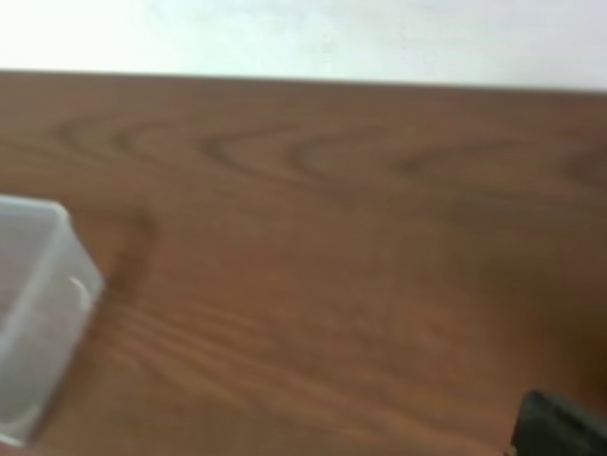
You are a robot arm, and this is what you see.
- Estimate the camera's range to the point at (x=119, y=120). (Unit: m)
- Somewhere near 0.656 m.
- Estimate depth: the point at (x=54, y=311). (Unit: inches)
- About 18.0 in.
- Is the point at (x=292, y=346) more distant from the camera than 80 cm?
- No
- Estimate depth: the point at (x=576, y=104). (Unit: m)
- 0.552 m or so.
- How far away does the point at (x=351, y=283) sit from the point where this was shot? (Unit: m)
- About 0.488 m.
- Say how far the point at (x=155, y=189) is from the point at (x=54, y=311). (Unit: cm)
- My estimate is 17.3 cm.
